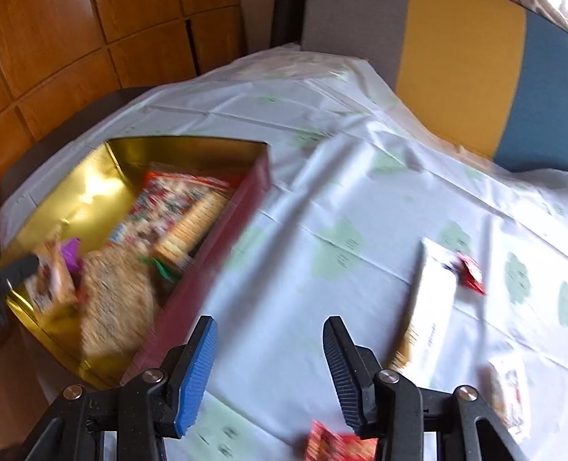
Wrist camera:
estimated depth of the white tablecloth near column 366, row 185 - 12.0 in.
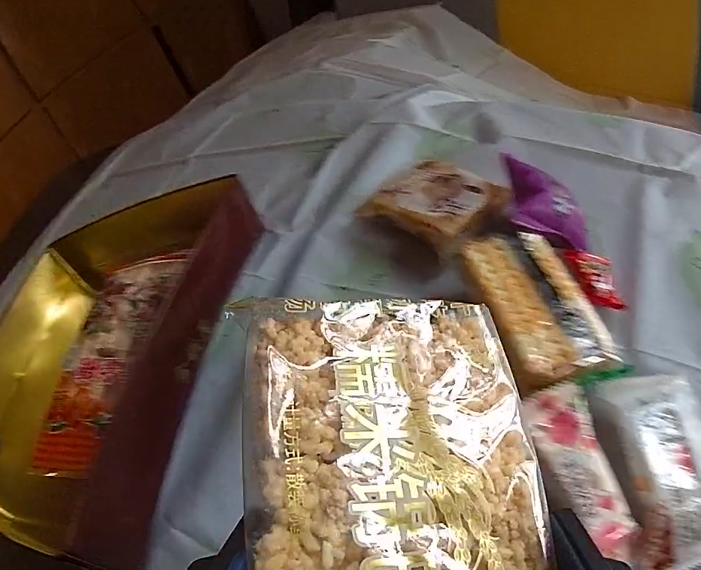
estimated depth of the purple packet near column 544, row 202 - 9.3 in.
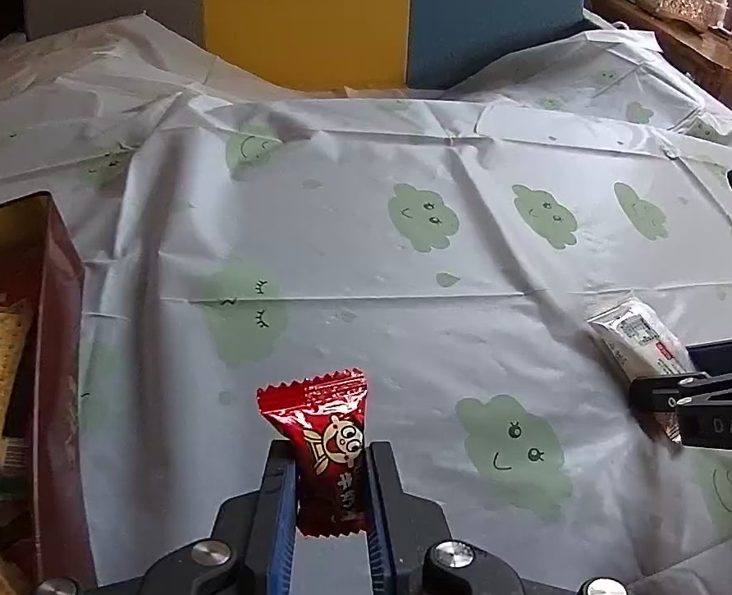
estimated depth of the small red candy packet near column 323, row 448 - 4.2 in.
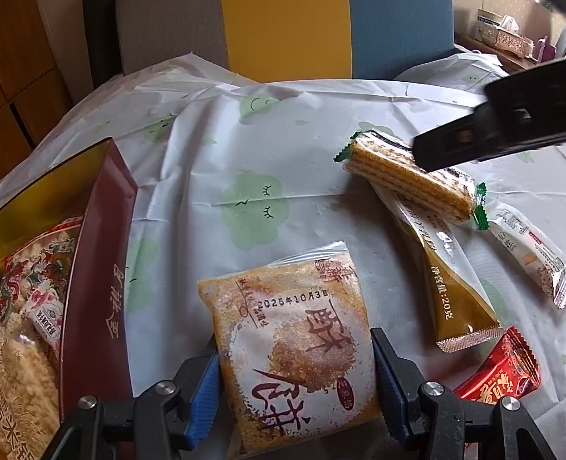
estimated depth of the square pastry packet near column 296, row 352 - 3.7 in.
